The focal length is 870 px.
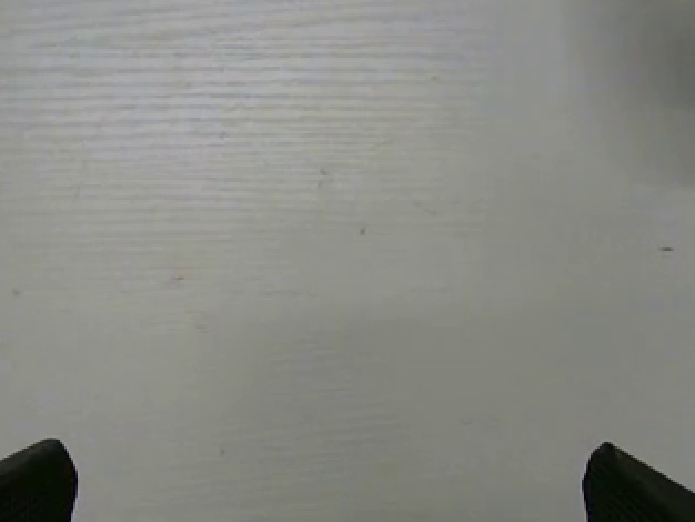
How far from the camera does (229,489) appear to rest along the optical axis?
13.87 inches

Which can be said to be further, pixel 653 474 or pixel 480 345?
pixel 480 345

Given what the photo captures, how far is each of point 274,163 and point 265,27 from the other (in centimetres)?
5.3

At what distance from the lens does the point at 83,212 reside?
13.84 inches

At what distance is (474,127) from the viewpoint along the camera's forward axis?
36.0 cm

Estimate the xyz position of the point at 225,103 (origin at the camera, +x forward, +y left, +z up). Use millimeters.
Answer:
(356, 48, 62)

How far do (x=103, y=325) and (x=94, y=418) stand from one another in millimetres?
38

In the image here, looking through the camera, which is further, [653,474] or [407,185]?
[407,185]

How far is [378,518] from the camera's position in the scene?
0.355 meters

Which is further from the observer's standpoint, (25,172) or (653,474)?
(25,172)

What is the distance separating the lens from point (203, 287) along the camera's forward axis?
1.159 ft

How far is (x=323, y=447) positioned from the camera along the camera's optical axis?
13.95 inches

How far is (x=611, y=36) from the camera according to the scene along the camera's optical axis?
36.4cm

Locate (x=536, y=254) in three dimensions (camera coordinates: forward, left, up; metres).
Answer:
(0.360, -0.078, 0.002)

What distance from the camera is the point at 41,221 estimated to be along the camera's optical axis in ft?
1.150

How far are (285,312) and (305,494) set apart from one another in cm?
7.6

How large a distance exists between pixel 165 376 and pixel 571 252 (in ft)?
0.572

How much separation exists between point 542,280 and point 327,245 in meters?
0.090

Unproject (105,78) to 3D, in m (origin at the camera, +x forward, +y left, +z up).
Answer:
(0.354, 0.095, 0.071)

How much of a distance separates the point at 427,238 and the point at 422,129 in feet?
0.143

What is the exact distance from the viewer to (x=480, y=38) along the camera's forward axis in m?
0.362
